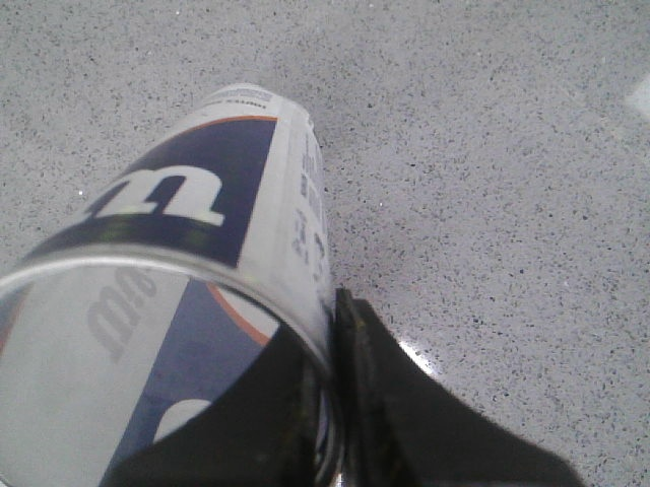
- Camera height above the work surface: 30 centimetres.
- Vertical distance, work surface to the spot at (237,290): 22 centimetres.
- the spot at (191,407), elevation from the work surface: 14 centimetres.
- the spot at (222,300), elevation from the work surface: 14 centimetres.
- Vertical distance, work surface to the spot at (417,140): 0 centimetres.
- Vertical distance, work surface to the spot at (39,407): 17 centimetres.
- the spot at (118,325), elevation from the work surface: 15 centimetres.
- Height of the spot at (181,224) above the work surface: 21 centimetres.
